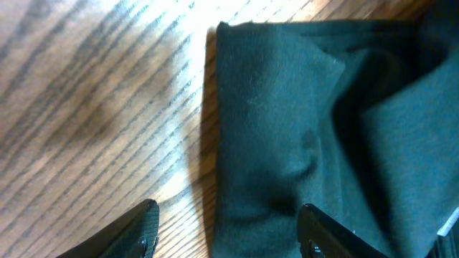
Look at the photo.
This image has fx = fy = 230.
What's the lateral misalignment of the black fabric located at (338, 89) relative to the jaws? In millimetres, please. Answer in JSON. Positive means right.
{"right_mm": 63}
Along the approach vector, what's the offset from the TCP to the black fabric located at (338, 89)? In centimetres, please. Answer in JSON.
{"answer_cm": 5.9}
